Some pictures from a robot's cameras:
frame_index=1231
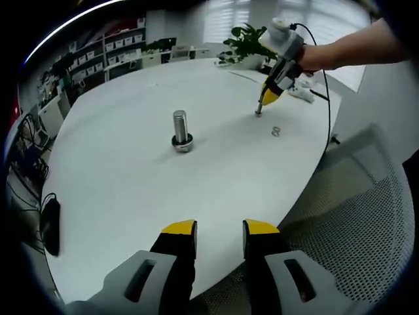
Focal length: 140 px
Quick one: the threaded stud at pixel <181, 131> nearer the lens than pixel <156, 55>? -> Yes
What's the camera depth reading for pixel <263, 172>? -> 212 millimetres
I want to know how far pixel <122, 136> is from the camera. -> 249 millimetres
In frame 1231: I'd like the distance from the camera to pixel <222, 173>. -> 205 millimetres
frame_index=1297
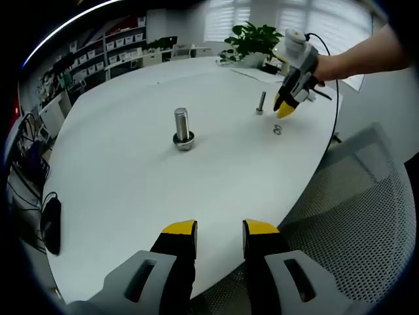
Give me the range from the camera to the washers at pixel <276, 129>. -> 290 millimetres
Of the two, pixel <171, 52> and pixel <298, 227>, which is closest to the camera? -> Pixel <298, 227>
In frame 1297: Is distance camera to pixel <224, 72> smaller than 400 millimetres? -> No
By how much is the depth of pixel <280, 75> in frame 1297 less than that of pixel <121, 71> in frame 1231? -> 2139 millimetres
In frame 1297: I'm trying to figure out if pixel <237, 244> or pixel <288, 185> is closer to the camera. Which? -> Pixel <237, 244>
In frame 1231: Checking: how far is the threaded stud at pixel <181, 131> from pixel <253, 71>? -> 812 millimetres
